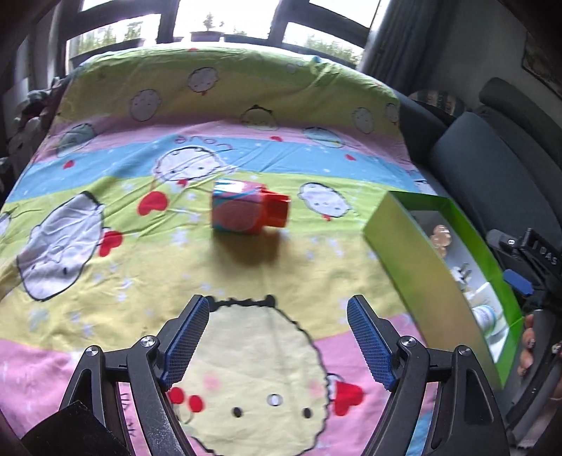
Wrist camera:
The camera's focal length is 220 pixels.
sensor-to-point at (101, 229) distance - 19.4 cm
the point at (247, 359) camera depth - 15.5 cm
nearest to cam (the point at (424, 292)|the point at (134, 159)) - The point at (424, 292)
